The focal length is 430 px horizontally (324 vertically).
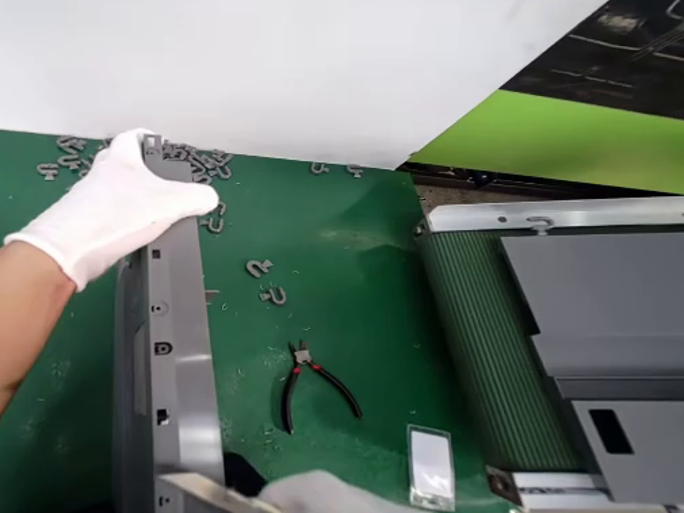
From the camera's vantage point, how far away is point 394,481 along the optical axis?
2.146 ft

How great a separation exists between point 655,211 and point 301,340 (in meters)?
0.587

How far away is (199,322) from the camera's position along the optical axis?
0.242m

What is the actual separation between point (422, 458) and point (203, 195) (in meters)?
0.620

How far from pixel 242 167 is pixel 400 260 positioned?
36.7 cm

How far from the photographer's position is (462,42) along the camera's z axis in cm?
59.9

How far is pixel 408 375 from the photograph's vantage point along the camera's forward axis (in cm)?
73.2

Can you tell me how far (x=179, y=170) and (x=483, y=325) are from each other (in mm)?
563

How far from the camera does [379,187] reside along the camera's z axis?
2.947ft

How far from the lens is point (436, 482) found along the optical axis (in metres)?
0.683

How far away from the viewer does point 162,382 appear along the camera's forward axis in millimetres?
222

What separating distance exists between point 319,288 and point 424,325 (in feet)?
0.647

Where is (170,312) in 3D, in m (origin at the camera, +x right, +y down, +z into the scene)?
(-0.097, 0.043, 0.238)

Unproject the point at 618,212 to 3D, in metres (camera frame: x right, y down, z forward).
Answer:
(0.403, -0.097, 0.766)

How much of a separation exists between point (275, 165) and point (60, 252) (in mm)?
661

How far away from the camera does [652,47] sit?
1.195 m

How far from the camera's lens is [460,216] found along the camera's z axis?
741 millimetres

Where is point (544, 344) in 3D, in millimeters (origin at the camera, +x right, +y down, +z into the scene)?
(245, 142, 654)
